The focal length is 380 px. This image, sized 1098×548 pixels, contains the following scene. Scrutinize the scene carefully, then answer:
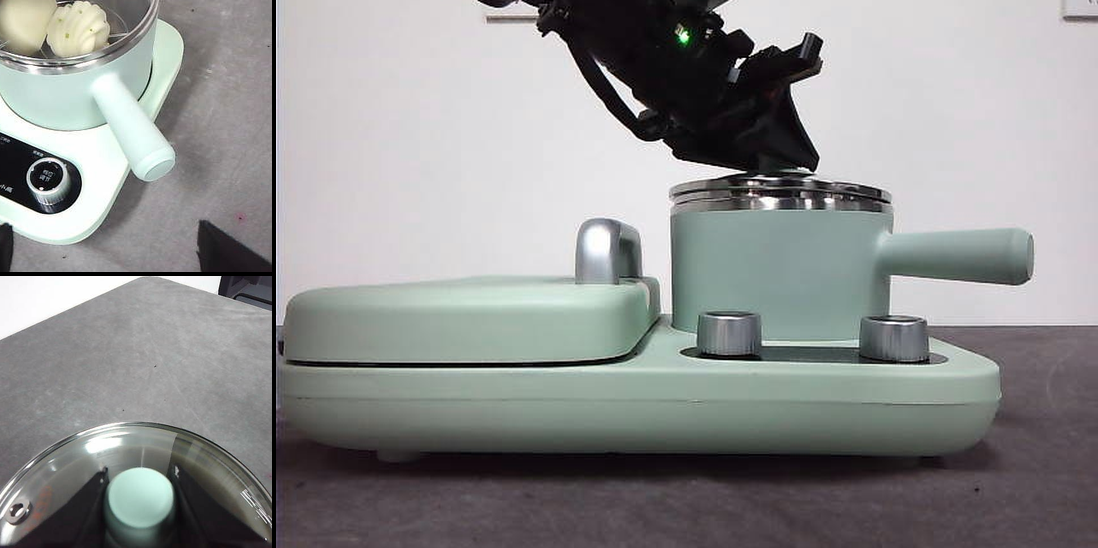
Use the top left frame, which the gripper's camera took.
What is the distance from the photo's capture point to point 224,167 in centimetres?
38.9

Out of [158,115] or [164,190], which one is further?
[158,115]

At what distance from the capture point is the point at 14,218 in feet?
0.973

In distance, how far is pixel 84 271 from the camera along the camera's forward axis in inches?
13.08

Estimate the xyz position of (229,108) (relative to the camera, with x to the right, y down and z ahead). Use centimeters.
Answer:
(9.9, -3.0, 42.6)

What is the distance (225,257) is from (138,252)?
0.256 metres

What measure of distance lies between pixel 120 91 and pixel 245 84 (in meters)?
0.206

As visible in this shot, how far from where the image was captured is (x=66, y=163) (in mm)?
321

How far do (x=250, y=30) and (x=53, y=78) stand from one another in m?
0.300

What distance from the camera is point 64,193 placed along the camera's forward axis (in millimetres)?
299

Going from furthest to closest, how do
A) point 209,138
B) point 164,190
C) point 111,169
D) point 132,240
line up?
point 209,138 → point 164,190 → point 132,240 → point 111,169

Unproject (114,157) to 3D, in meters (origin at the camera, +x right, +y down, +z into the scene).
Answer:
(-0.018, 0.018, 0.328)

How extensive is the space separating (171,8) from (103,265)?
331 millimetres

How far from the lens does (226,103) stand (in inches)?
16.89

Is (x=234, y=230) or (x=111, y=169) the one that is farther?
(x=234, y=230)

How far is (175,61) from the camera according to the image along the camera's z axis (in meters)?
0.387

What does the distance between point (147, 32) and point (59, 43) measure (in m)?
0.078

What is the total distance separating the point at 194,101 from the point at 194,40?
90 mm

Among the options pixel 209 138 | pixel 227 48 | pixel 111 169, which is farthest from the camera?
pixel 227 48

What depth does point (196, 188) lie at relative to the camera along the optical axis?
1.236ft

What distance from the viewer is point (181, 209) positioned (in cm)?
36.6

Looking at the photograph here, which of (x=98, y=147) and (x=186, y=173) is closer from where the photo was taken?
(x=98, y=147)

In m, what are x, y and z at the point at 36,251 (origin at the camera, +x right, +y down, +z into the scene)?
(-0.089, 0.104, 0.339)
